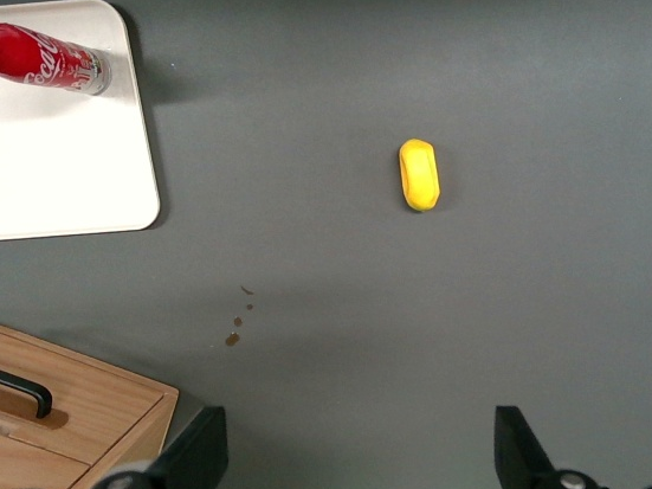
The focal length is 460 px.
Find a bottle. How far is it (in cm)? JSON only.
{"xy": [53, 59], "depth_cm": 44.9}
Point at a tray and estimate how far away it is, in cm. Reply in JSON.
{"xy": [70, 150], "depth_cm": 55.9}
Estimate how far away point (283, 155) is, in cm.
55.6
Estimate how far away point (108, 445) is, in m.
0.500
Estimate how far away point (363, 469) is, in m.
0.656
